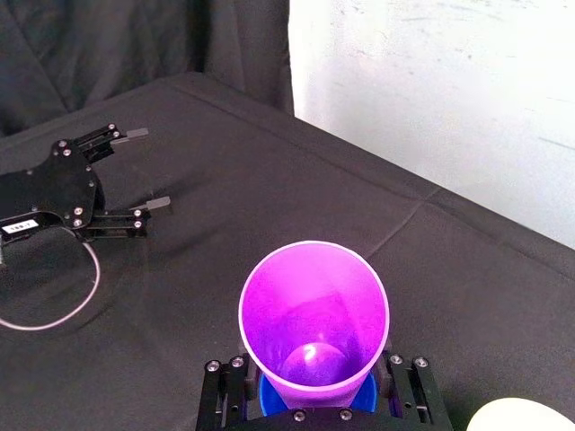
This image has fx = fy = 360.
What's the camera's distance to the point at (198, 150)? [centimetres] Approximately 52.1 cm
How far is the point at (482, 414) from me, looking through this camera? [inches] Approximately 7.0 in
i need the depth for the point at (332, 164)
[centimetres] Approximately 47.1 cm
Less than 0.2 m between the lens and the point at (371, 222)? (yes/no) No
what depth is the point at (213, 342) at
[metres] Approximately 0.306 m
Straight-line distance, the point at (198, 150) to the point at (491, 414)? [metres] Approximately 0.465 m
